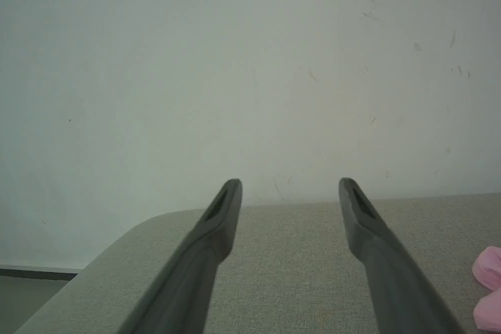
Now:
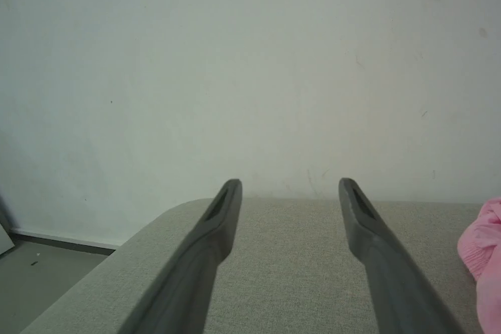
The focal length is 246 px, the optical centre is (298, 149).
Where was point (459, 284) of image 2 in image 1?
hidden
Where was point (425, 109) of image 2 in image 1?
[374, 115]
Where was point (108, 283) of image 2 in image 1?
[75, 301]
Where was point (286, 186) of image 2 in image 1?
[253, 194]
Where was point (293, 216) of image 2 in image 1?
[259, 222]
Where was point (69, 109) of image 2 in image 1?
[23, 129]
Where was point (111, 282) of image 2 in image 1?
[78, 301]
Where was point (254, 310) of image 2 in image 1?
[222, 309]
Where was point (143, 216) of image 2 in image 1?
[108, 236]
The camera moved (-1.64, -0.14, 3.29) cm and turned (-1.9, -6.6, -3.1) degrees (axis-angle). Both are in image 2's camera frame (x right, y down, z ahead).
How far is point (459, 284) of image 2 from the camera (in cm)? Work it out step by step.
Same point in image 1: hidden, so can't triangulate
Estimated depth: about 23.7 cm
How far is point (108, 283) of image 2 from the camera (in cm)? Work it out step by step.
Same point in image 1: (75, 301)
Lens distortion: too large to triangulate
Estimated depth: about 32.5 cm
